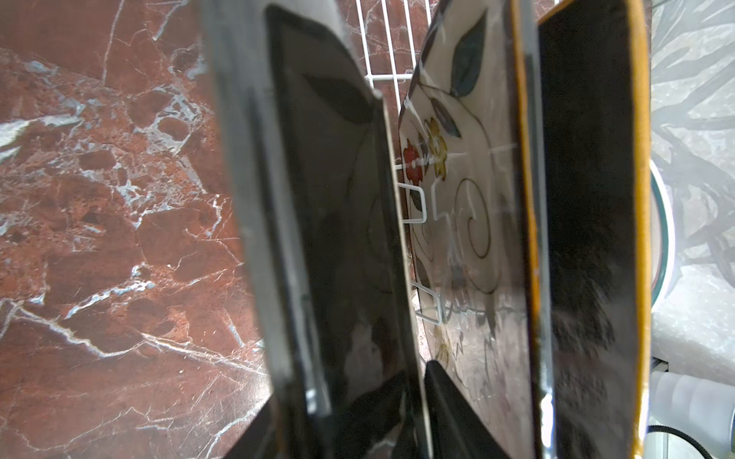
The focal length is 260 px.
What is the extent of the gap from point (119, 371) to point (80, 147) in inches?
6.30

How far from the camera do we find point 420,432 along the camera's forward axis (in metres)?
0.081

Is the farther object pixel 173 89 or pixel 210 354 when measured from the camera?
pixel 210 354

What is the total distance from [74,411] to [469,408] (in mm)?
286

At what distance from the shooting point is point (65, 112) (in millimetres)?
180

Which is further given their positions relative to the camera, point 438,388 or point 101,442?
point 101,442

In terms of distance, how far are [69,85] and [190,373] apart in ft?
0.724

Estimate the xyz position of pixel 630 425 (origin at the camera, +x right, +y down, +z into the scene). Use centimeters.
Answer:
(9.7, 6.8, 9.5)

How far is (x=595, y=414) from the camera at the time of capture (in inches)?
4.41

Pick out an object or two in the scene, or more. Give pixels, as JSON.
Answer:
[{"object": "outermost square plate", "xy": [338, 238]}]

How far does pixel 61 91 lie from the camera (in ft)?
0.585

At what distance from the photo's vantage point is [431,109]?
0.133m

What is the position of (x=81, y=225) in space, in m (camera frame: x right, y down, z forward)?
(-0.207, -0.002, 0.187)

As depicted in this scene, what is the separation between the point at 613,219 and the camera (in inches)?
3.43

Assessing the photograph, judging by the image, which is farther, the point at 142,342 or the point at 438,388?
the point at 142,342

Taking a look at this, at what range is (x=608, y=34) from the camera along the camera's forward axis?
0.251 feet

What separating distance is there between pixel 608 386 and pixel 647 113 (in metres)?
0.095

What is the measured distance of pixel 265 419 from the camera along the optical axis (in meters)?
0.067
